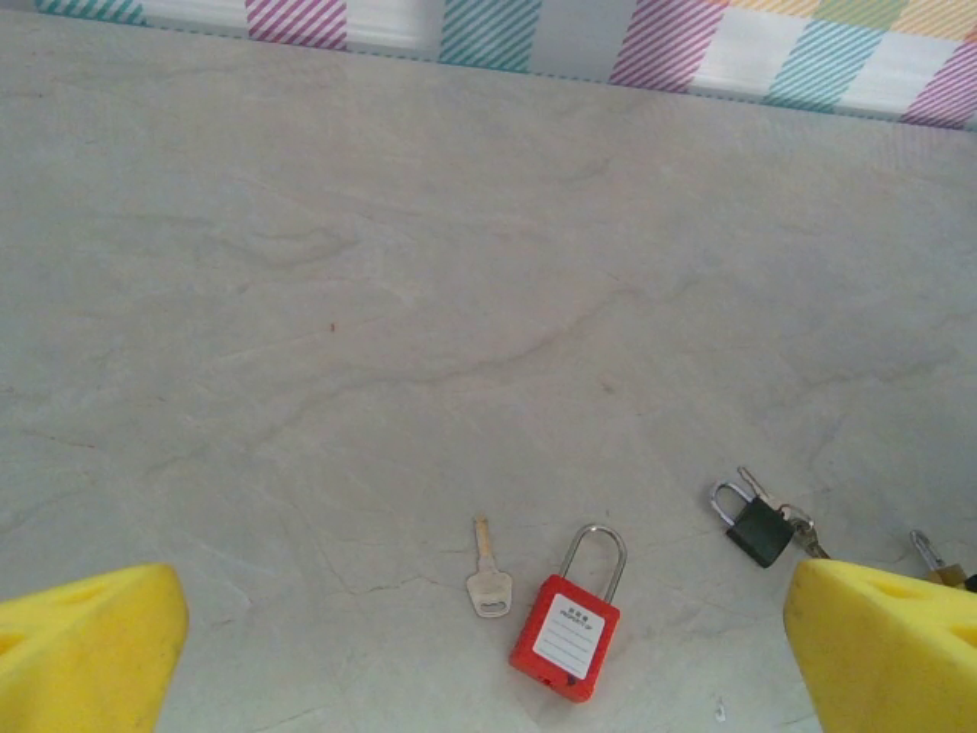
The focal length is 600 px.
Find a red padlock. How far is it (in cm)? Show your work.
Position in the image: (565, 640)
Edge pixels: (540, 591), (615, 625)
Apparent size = sqrt((615 - 540)^2 + (625 - 591)^2) = 82 px
True size: about 4.0 cm
Depth = focal length * true size / apparent size = 600 * 4.0 / 82 = 29.3 cm
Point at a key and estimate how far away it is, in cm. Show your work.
Position in the image: (490, 587)
Edge pixels: (488, 536), (488, 617)
Apparent size = 617 - 536 = 81 px
True size: about 4.1 cm
Depth = focal length * true size / apparent size = 600 * 4.1 / 81 = 30.4 cm
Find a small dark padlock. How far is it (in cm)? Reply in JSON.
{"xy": [760, 533], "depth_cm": 34.0}
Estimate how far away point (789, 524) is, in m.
0.35
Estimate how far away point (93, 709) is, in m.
0.07
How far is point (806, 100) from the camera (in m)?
0.64
